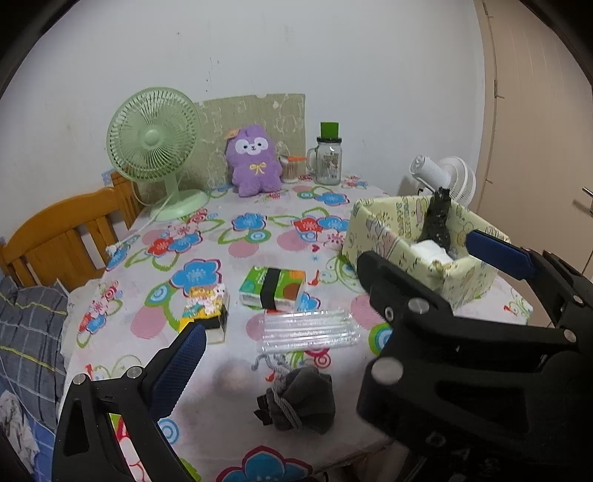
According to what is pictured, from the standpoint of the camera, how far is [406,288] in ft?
0.249

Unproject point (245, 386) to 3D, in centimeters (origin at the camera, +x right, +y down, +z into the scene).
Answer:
(-5.2, 12.2, 19.1)

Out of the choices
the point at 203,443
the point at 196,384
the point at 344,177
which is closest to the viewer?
the point at 203,443

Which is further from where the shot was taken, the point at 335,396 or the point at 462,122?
the point at 462,122

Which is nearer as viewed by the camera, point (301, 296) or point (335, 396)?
point (335, 396)

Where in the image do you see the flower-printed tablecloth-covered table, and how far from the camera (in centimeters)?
(237, 237), 40.9 centimeters

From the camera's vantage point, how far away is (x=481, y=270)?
20.1 cm

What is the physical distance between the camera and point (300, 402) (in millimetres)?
146

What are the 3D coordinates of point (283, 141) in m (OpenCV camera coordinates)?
(-0.050, -0.375, 0.657)

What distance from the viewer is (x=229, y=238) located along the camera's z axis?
407mm

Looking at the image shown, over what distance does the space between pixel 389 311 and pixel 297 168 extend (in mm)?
637

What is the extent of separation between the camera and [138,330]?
0.765 ft

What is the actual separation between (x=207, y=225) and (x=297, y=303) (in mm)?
298

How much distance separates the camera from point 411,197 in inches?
12.14

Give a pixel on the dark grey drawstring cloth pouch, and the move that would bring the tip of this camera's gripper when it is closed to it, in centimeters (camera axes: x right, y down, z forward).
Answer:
[302, 402], offset (0.3, 7.2, 1.6)

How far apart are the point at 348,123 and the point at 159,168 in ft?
2.025

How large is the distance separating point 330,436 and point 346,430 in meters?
0.015

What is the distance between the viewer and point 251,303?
0.889ft

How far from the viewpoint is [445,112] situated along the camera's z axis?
734 millimetres
